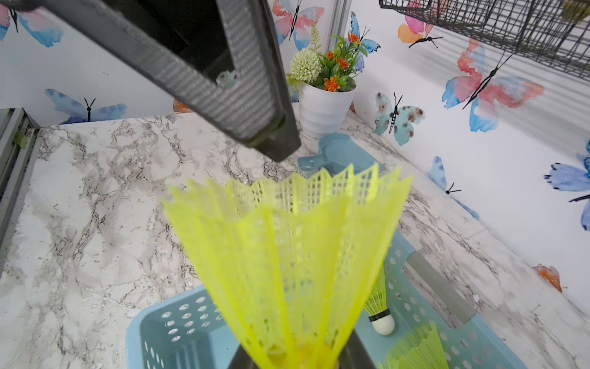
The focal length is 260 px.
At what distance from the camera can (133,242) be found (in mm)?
353

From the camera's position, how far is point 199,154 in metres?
0.51

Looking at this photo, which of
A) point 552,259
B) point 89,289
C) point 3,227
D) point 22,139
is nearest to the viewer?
point 89,289

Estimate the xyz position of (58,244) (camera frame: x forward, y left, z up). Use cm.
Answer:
(33.5, 31.1, -7.4)

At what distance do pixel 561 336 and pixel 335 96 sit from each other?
0.49 meters

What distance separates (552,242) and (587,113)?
18.0cm

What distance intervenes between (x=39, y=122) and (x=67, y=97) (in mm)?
81

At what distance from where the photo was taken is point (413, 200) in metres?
0.51

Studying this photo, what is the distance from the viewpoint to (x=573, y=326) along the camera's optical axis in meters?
0.35

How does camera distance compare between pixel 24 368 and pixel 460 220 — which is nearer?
pixel 24 368

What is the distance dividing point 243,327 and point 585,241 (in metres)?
0.53

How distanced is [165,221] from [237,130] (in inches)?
14.73

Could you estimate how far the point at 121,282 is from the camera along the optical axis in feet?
1.02

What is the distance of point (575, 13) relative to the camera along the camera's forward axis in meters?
0.33

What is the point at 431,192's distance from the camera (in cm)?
53.3

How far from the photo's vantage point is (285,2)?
642 mm

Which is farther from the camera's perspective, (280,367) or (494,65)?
(494,65)

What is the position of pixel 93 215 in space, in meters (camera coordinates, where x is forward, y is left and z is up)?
(0.375, 0.295, -0.043)

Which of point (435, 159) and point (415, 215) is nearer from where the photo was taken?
point (415, 215)

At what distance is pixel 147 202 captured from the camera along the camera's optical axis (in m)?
0.41

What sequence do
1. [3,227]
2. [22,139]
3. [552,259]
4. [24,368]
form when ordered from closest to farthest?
1. [24,368]
2. [3,227]
3. [552,259]
4. [22,139]

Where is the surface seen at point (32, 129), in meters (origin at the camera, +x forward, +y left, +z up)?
(0.508, 0.514, 0.100)

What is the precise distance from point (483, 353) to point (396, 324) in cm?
9.2
